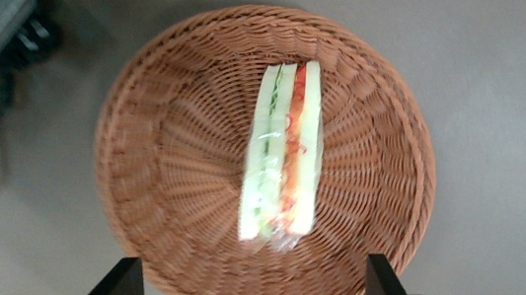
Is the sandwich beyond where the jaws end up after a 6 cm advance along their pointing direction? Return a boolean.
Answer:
True
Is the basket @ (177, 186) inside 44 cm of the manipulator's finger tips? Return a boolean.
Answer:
True
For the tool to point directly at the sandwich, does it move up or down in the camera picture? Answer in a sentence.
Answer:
From the wrist cam's viewpoint, getting the tool on the sandwich means going up.
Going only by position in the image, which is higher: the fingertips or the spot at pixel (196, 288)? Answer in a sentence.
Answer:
The fingertips are higher in the image.
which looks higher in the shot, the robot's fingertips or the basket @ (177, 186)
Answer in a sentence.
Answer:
The basket @ (177, 186) is higher in the shot.
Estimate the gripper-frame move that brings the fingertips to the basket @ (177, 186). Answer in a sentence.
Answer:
In the gripper frame, the offset from the fingertips to the basket @ (177, 186) is 11.6 cm left, 3.7 cm down and 21.2 cm forward.
